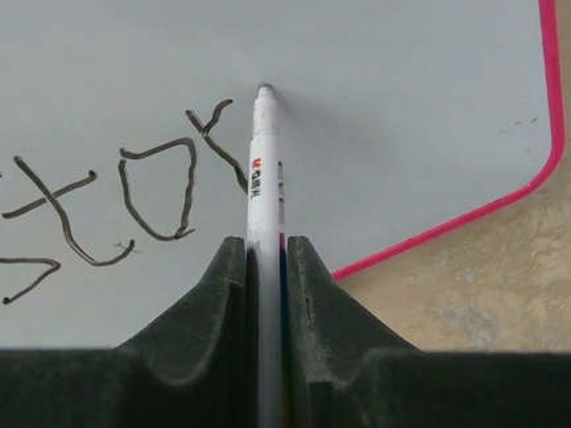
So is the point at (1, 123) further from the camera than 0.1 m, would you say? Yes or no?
Yes
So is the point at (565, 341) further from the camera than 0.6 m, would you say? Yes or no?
No
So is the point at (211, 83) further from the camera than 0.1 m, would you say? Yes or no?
Yes
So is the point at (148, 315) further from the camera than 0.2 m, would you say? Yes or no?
Yes
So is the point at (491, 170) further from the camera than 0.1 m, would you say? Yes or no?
Yes
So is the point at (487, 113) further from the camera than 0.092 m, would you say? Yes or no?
Yes
